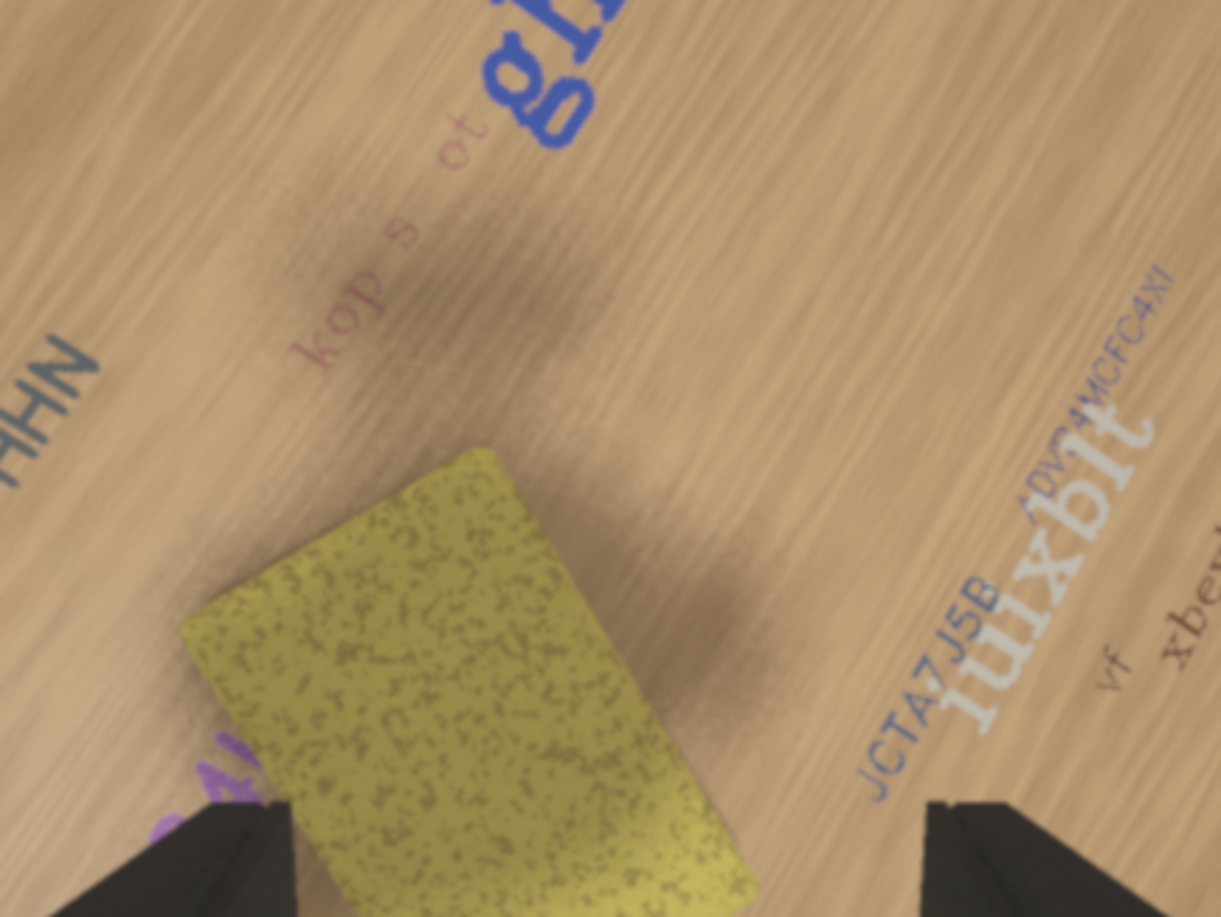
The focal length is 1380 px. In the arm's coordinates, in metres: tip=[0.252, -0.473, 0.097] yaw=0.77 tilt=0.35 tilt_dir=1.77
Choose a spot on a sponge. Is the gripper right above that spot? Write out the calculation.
Sponge: pixel (468, 735)
Going straight down, the gripper lands at: (489, 775)
Gap right in the image ≈ -0.004 m
Gap up in the image ≈ 0.008 m
Image right, in the arm's axes = (cos(yaw), sin(yaw)) = (cos(0.77), sin(0.77)) = (0.718, 0.696)
Image up, in the arm's axes = (-sin(yaw), cos(yaw)) = (-0.696, 0.718)
Move = gap right × image right + gap up × image up = -0.004 × (0.718, 0.696) + 0.008 × (-0.696, 0.718) = (-0.008, 0.003) m
Goal = tip + move = (0.252, -0.473) + (-0.008, 0.003) = (0.244, -0.470) m
Distance to move = √((-0.008)² + 0.003²) = 0.009 m
Lined up (within 0.02 m)? 0.009 < 0.02, so yes
